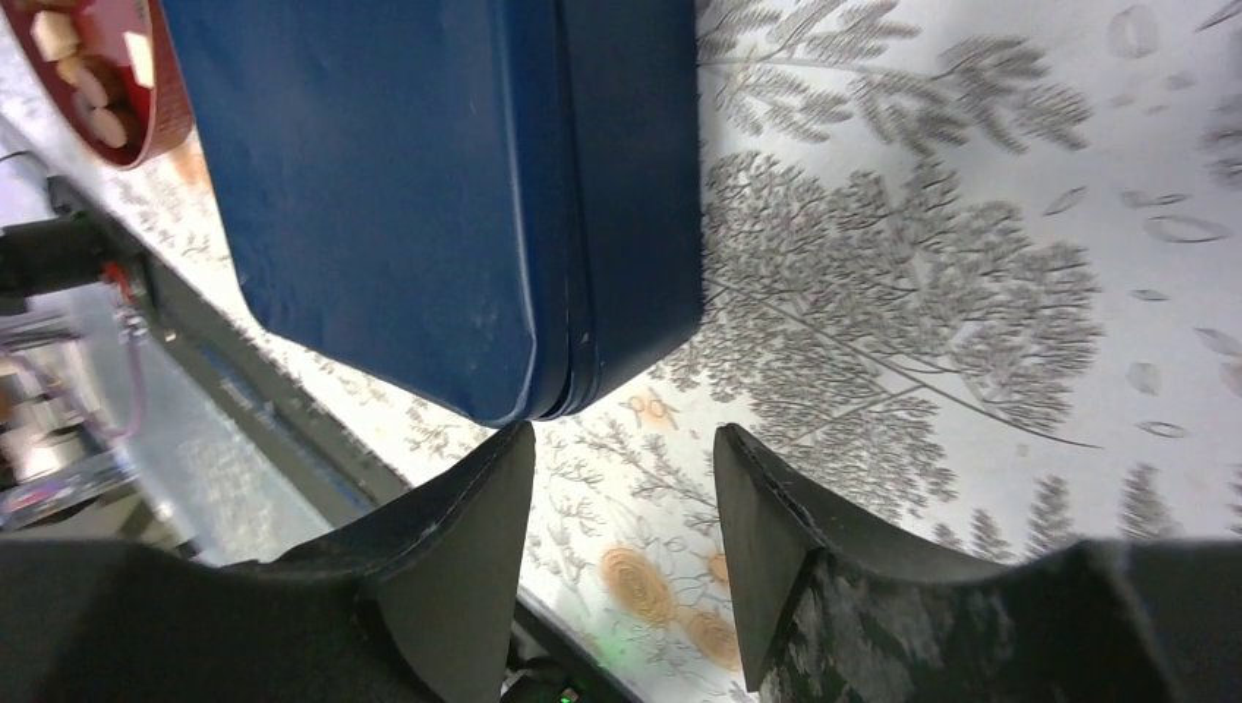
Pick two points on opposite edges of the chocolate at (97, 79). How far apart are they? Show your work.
True size ≈ 3.7 cm
Endpoints: (81, 61), (118, 102)
Apparent size = √((118 − 81)² + (102 − 61)²) = 55 px
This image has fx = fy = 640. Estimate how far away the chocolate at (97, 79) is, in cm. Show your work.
Distance from the camera = focal length × true size / apparent size = 640 × 3.7 / 55 = 43.1 cm
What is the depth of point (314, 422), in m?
0.437
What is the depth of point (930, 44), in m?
0.138
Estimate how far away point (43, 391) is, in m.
1.242
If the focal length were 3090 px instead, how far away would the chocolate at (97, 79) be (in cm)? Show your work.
Distance from the camera = focal length × true size / apparent size = 3090 × 3.7 / 55 = 207.9 cm
